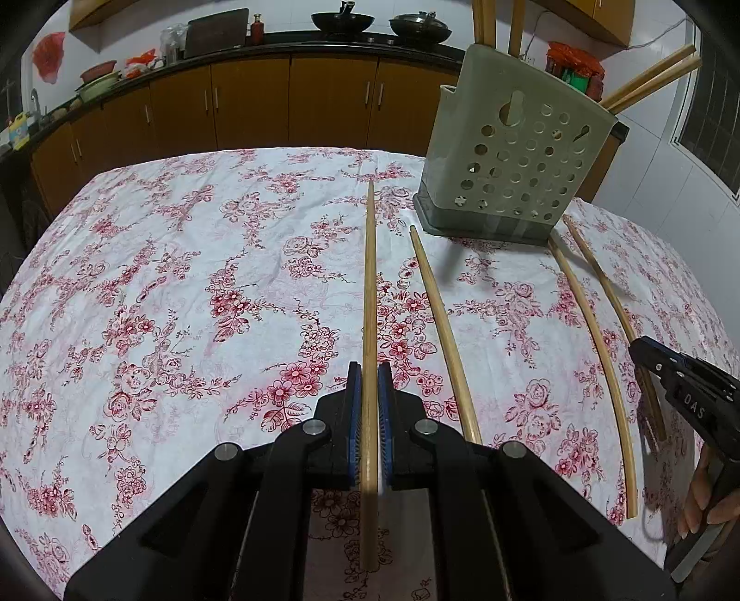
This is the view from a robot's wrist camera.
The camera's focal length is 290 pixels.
From where this photo was taken, how far away is the spot at pixel [349, 162]? Round it.
11 inches
Between the spot at pixel [334, 443] and the spot at pixel [349, 162], how far is it? Round it.
11 inches
Depth comparison between the spot at pixel [508, 397] and the spot at pixel [199, 431]: which is farther?
The spot at pixel [508, 397]
Give me the range from the camera to the spot at pixel [334, 443]. Round it.
3 inches
